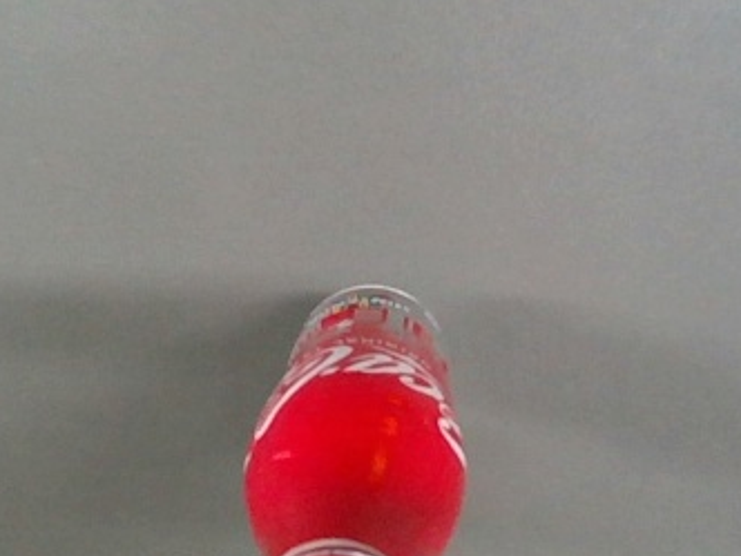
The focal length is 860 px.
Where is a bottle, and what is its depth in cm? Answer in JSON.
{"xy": [358, 447], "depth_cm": 16.2}
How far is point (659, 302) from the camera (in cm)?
37.3
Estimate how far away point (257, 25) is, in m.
0.35
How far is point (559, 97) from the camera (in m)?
0.35
